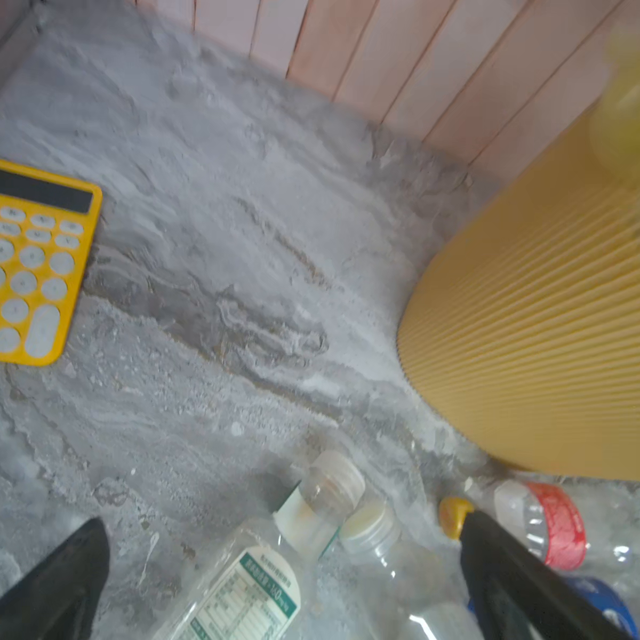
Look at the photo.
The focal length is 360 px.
> From the camera's view, to reach the yellow calculator, which way must the yellow lattice bin at [602, 334] travel horizontally?
left
> Would advancing the gripper 23 centimetres along its pointing direction carry the fingertips beyond the point level with the yellow lattice bin at [602, 334]?
yes
